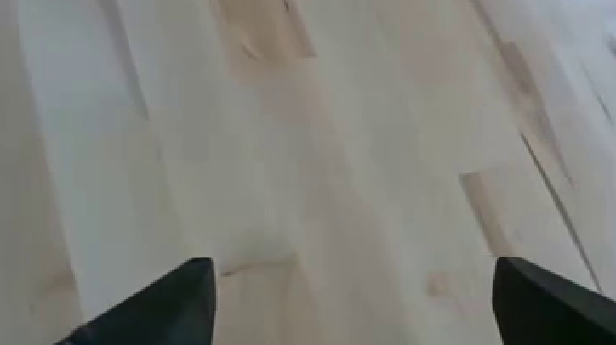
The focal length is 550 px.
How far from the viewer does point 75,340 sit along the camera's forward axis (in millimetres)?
70

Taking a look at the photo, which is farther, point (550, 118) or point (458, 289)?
point (550, 118)

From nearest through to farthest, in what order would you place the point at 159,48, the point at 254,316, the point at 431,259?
the point at 254,316, the point at 431,259, the point at 159,48

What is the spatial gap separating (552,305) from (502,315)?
0.76 inches

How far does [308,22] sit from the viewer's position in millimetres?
290

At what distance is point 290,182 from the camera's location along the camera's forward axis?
0.254 meters

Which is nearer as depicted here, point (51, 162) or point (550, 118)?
point (51, 162)

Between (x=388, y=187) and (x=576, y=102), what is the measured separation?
0.396 feet

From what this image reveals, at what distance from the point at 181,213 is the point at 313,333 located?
77mm

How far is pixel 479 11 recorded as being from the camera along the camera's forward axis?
311 millimetres

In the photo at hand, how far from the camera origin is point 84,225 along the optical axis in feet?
0.763

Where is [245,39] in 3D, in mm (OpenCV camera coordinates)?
(-31, -66, 280)

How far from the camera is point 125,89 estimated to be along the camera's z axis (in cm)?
26.0

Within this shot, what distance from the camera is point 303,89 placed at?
274mm

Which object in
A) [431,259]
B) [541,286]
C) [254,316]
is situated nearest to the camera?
[541,286]

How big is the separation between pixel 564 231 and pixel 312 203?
0.406ft

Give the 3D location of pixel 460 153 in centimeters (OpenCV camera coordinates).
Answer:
(7.5, -0.9, 27.4)

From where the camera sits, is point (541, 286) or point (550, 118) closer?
point (541, 286)

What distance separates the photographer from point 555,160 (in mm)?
280

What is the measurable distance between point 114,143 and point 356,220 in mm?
113

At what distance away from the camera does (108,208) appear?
0.237 meters

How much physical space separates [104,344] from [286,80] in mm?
217

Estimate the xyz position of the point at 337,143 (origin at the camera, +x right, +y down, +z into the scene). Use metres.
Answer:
(0.014, -0.014, 0.265)
